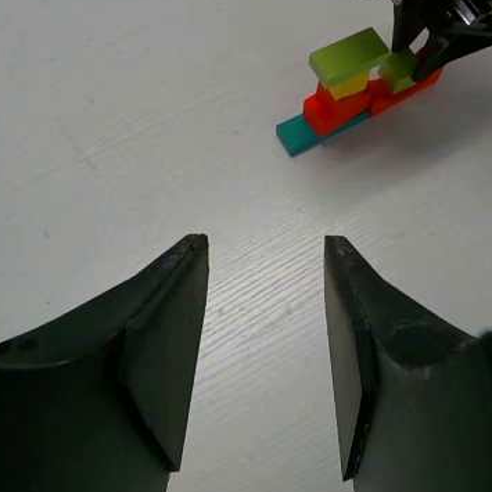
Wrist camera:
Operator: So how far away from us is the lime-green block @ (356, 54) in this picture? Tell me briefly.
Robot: Estimated at 36.8 cm.
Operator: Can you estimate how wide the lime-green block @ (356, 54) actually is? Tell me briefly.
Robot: Somewhere near 2.5 cm.
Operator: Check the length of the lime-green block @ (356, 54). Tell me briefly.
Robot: About 5.2 cm, I think.
